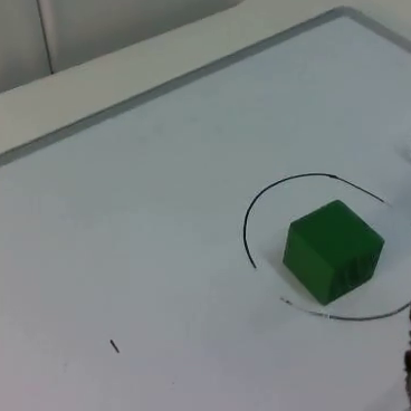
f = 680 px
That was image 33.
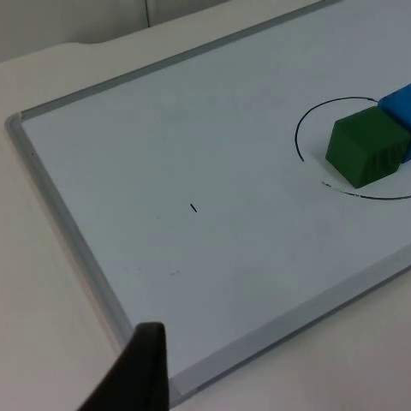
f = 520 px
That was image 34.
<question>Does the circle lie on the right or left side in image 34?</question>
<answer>right</answer>
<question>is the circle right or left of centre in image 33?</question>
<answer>right</answer>
